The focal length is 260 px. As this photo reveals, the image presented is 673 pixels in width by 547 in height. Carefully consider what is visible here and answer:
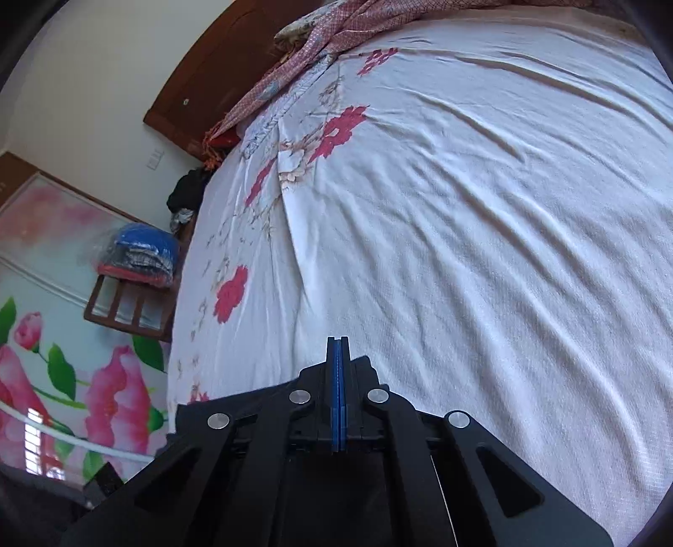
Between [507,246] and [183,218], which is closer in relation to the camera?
[507,246]

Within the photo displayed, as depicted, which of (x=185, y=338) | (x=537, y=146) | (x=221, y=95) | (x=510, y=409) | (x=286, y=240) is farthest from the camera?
(x=221, y=95)

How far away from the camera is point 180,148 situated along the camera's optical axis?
4.292 ft

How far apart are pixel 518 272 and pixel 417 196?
9.6 cm

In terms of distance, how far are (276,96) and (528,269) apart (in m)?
0.970

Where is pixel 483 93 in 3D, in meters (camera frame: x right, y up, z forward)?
(0.135, 0.173, 0.163)

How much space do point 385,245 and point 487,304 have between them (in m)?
0.087

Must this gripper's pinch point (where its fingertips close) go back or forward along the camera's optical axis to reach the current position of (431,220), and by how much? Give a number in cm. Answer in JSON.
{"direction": "forward", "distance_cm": 3.6}

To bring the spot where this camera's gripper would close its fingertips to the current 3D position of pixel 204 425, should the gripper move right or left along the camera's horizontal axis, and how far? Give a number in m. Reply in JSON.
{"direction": "left", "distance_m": 0.040}

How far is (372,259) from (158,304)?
4.579 ft

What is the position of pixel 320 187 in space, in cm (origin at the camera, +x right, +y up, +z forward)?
(-1.9, 10.8, 28.4)

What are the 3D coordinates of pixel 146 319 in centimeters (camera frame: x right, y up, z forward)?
(-97.4, -19.3, 105.6)

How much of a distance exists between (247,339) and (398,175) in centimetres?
23.0

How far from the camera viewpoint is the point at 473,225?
0.142 m

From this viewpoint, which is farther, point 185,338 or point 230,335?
point 185,338

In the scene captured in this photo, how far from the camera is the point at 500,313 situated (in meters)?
0.115

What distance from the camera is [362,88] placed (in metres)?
0.335

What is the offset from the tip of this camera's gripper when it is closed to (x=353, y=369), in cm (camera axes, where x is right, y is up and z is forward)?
(0.5, 0.3, -3.3)

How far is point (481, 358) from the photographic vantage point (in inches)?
4.48

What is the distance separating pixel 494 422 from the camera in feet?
0.315

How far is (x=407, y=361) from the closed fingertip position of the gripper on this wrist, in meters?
0.043

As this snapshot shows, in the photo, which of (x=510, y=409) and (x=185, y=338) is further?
(x=185, y=338)

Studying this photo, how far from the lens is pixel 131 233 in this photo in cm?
97.4

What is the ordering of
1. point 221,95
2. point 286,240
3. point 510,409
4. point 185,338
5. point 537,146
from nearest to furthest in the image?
point 510,409
point 537,146
point 286,240
point 185,338
point 221,95

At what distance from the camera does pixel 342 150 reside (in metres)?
0.290

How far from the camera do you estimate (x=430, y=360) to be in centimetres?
13.4

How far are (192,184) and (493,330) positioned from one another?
156.5cm
